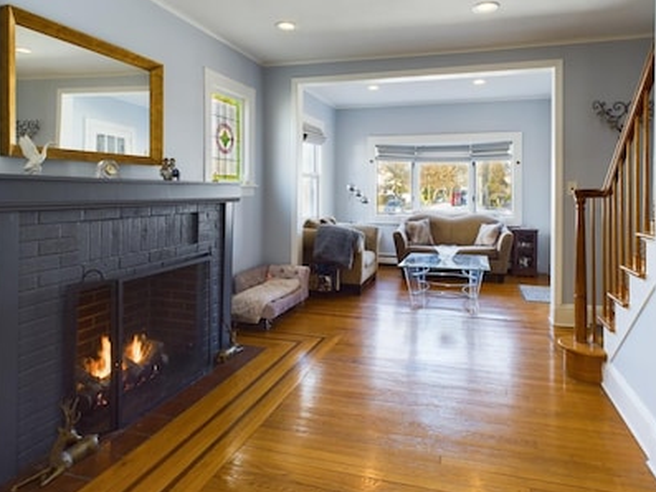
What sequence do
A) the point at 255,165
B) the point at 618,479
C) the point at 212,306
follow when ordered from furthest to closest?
the point at 255,165, the point at 212,306, the point at 618,479

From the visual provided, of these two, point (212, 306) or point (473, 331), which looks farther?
point (473, 331)

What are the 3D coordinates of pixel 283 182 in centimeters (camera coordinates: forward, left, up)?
(541, 45, 65)

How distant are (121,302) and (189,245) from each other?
0.72 metres

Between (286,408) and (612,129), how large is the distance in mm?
3691

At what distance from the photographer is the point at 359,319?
464 centimetres

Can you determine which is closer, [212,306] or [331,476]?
[331,476]

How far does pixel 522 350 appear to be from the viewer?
359cm

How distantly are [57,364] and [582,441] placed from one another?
7.88 feet

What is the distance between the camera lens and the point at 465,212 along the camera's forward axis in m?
8.08

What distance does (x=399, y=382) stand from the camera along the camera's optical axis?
3003 millimetres

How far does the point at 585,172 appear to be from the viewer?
4.36 m

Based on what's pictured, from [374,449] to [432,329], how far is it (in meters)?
2.19

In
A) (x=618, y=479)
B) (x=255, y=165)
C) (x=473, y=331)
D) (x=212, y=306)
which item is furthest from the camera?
(x=255, y=165)

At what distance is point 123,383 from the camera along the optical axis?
8.39ft

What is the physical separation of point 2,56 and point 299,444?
7.49 feet

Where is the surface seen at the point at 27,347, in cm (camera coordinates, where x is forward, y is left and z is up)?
(207, 121, -42)

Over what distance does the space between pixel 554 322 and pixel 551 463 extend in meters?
2.57

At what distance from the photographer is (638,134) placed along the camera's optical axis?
93.7 inches

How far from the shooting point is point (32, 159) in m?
2.44

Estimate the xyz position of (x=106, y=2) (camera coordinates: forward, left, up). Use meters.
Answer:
(3.30, 1.34, 1.47)

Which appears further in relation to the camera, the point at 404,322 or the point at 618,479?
the point at 404,322

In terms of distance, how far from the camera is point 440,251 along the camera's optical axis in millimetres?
6209
